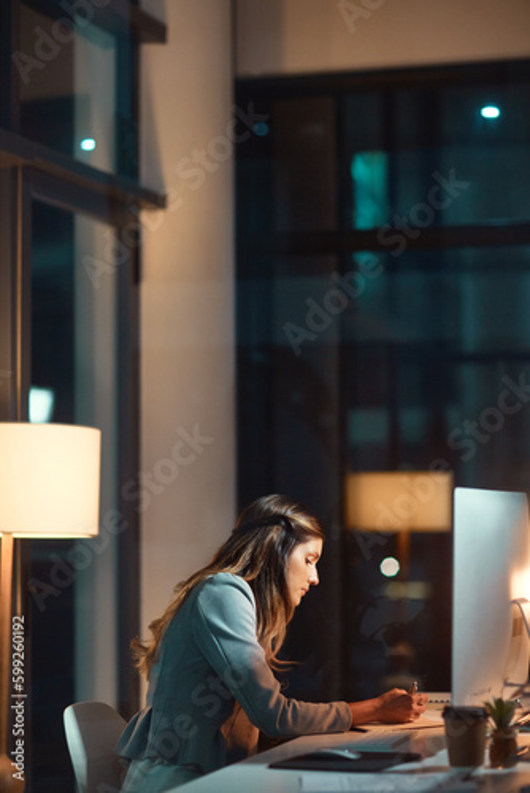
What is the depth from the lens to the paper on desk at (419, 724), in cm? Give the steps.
Edges: (363, 727), (442, 718)
Physical size parallel to the image plane ≈ 17.7 cm
Size in the image = √((442 - 363)² + (727 - 718)²) = 80 px
Focal length ≈ 2040 px
Distance = focal length × physical size / size in the image = 2040 × 17.7 / 80 = 451.4 cm
